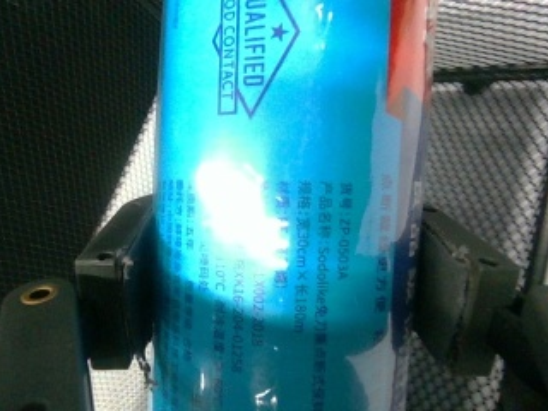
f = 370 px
Input: Is the spot at pixel [100, 110] located more distant from the camera compared to the spot at pixel [93, 336]? Write 1 for yes and 0 for no.
Output: 1
Input: Camera distance of the spot at pixel [362, 88], in centimeters? A rough figure will do.
Output: I'd say 6 centimetres.
Input: Depth of the spot at pixel [449, 285] from the viewer, in centimeters? A rough figure will do.
Output: I'd estimate 8 centimetres.
Input: Given the spot at pixel [454, 208] and the spot at pixel [317, 166], return the one farther from the camera.
Output: The spot at pixel [454, 208], it's more distant.
Input: Depth of the spot at pixel [365, 250] from the viewer, in centimeters? A rough figure will do.
Output: It's 7 centimetres away.
Input: what is distance between the spot at pixel [454, 208] and the spot at pixel [93, 336]
I need it in centimeters. A rough figure will do.
Output: I get 14 centimetres.
Input: Can you measure the spot at pixel [317, 166] to the spot at pixel [100, 110], in centimeters? A rough figure will do.
Output: Looks like 18 centimetres.
